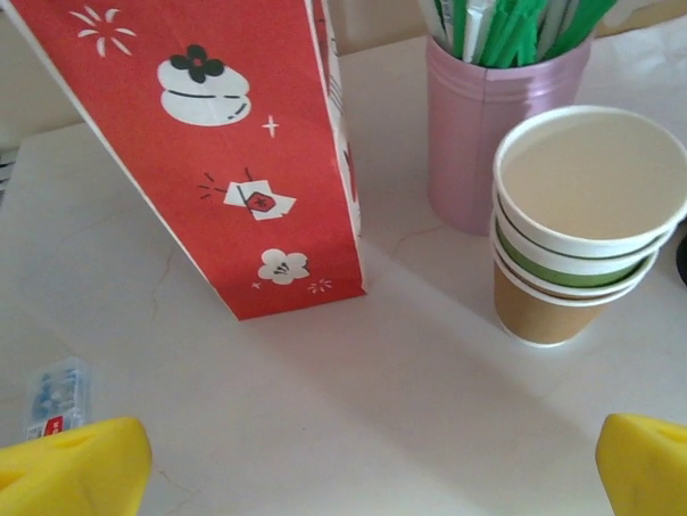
Q1. Estimate the vertical offset, in the tool frame, from the end-effector axis to the red paper bag @ (210,97). (Unit: meters) Return JSON. Count down as positive.
A1. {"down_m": -0.056}

Q2. If the gripper moves 0.3m in the direction it points, is it still short of the small packet @ (59,386), or not? Return JSON.
A2. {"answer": false}

Q3. Must the jaws be moved left so they line up with the red paper bag @ (210,97)? Return JSON.
A3. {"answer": true}

Q4. Would moving the gripper 0.2m in its pointing direction leave it still before the red paper bag @ (210,97)? Return JSON.
A4. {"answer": false}

Q5. For alignment with the small packet @ (59,386), is a rightward move of the end effector required? Return JSON.
A5. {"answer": false}

